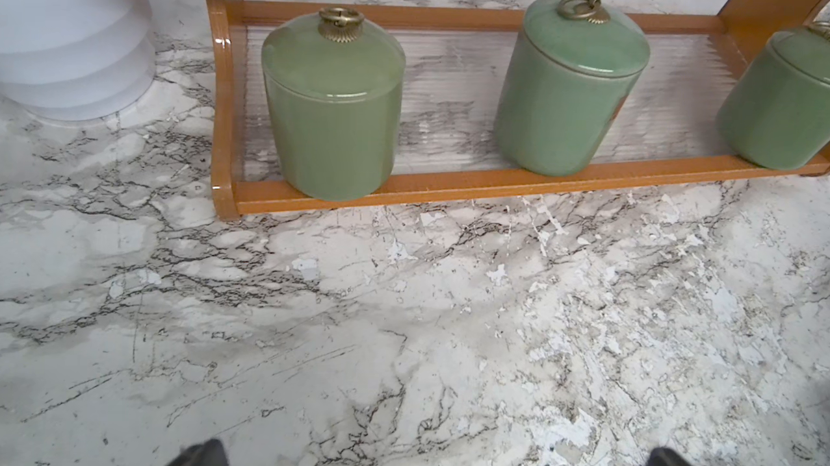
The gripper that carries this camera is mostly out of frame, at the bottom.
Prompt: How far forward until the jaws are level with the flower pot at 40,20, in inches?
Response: Approximately 7.3 inches

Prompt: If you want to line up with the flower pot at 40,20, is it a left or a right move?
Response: Left

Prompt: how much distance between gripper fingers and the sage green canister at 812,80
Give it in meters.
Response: Approximately 0.347 meters

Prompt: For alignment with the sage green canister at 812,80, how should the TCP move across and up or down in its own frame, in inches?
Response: 10.1 inches to the right, 1.3 inches up

